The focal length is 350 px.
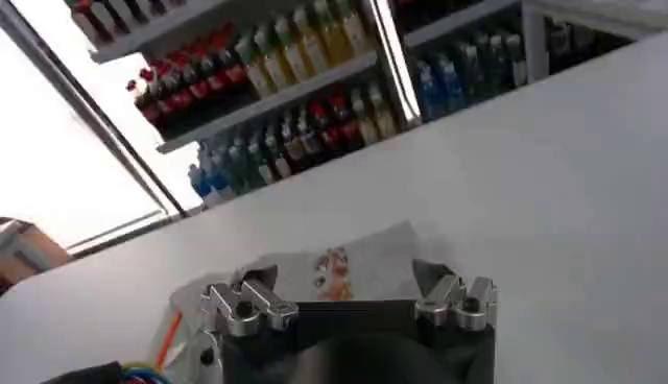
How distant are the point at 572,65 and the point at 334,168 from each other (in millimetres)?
1104

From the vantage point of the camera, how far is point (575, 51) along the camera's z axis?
1137mm

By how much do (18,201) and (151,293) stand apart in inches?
104.12

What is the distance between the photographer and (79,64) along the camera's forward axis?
176.8 cm

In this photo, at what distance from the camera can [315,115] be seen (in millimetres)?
1298

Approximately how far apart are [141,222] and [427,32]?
2.21 m

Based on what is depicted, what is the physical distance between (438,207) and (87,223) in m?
2.78

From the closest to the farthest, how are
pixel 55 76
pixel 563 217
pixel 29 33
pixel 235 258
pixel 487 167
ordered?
pixel 563 217, pixel 487 167, pixel 235 258, pixel 29 33, pixel 55 76

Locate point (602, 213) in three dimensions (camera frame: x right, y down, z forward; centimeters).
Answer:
(21.9, 1.3, 28.3)

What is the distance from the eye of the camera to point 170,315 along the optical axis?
1.322 ft

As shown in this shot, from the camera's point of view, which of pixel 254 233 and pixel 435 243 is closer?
pixel 435 243

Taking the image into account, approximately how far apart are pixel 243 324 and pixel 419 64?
1.31 m

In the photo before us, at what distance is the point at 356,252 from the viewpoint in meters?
0.36

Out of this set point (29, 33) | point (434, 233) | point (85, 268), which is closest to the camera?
point (434, 233)

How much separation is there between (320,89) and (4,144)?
80.14 inches

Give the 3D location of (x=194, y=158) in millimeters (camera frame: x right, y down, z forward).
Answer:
(-870, -243, 2090)

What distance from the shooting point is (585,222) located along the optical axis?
0.28 meters

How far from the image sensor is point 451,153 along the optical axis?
0.42m

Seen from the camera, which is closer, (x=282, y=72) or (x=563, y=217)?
(x=563, y=217)

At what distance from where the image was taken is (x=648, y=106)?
1.162ft

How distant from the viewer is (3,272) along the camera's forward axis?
1.92 meters

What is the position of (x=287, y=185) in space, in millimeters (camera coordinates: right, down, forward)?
(-77, -20, 529)

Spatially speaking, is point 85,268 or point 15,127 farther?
point 15,127
